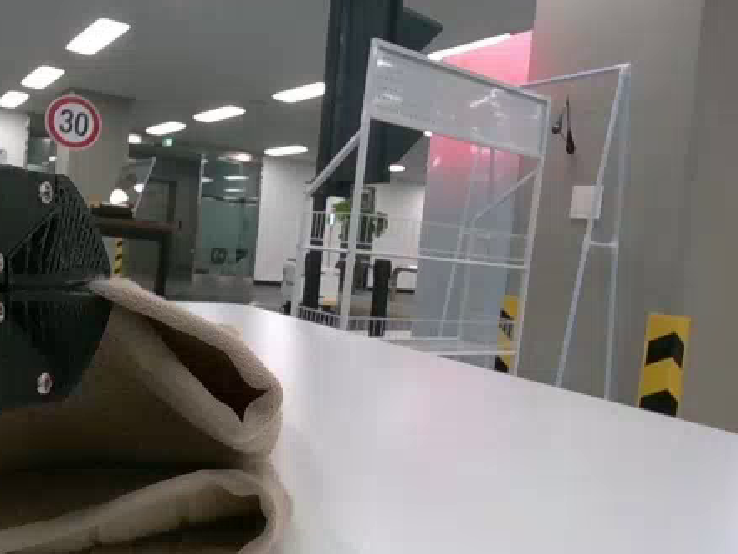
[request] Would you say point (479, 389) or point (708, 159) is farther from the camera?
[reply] Point (708, 159)
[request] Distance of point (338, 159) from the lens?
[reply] Approx. 176cm
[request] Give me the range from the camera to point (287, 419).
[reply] Approx. 45cm
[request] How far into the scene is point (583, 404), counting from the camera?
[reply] Approx. 59cm
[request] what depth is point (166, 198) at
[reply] Approx. 692cm
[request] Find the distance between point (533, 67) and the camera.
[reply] Approx. 263cm
